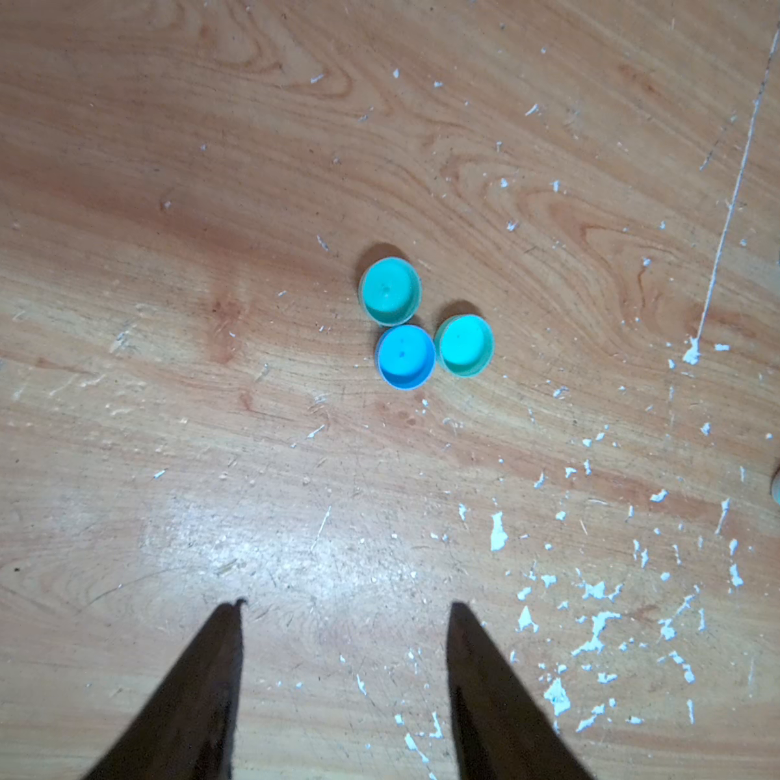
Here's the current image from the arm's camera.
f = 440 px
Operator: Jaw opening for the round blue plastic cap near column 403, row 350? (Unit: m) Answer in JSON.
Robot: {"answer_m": 0.027}
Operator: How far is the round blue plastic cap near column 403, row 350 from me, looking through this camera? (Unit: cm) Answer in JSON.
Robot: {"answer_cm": 19.5}
